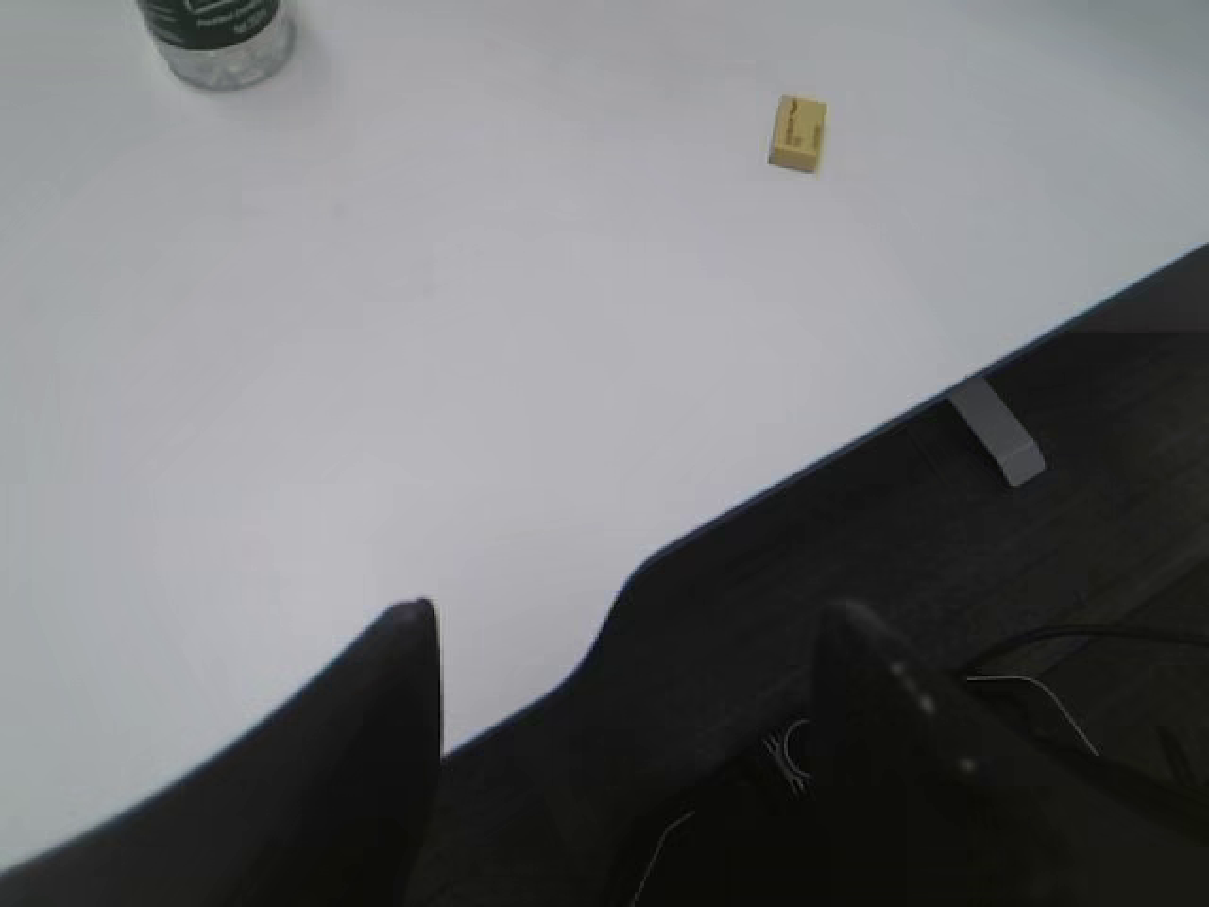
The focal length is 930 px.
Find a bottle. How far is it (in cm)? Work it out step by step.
Position in the image: (223, 46)
Edge pixels: (159, 45), (291, 45)
Apparent span = 291 - 159 = 132 px
Real span ~ 5.5 cm
Distance from the camera = focal length * real span / apparent span = 930 * 5.5 / 132 = 38.8 cm
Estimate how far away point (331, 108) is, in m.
0.42
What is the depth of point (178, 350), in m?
0.36
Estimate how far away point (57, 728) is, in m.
0.30
